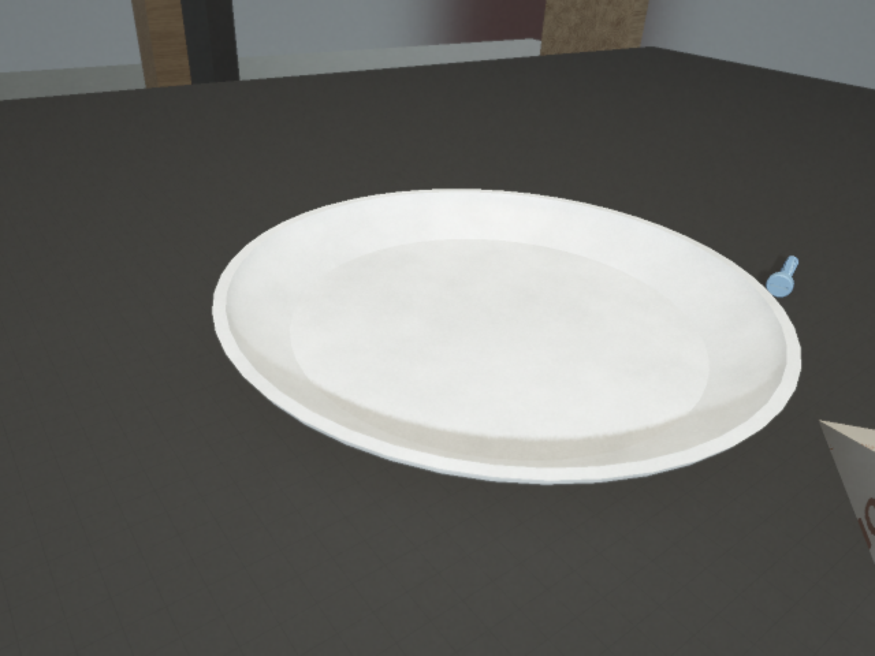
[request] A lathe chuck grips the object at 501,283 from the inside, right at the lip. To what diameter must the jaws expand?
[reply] 208 millimetres.
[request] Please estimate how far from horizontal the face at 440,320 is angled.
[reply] 0 deg.
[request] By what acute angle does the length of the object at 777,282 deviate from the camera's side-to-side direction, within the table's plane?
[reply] 56 deg.
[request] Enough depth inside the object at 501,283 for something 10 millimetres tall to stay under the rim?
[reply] Yes.
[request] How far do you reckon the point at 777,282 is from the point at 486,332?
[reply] 150 millimetres.
